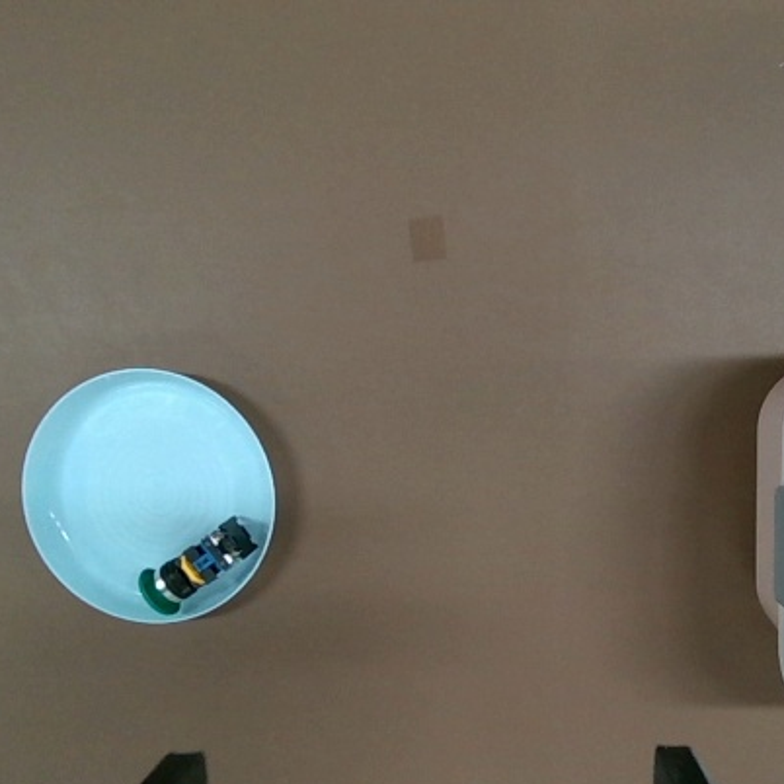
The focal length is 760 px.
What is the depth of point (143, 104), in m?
0.53
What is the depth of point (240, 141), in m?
0.53
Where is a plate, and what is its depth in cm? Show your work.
Position in the image: (141, 459)
Endpoints: (148, 369), (148, 623)
Size in pixels = 623 - 369 = 254 px
Real size ≈ 18.5 cm
Depth = focal length * real size / size in pixels = 760 * 18.5 / 254 = 55.4 cm
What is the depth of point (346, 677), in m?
0.57
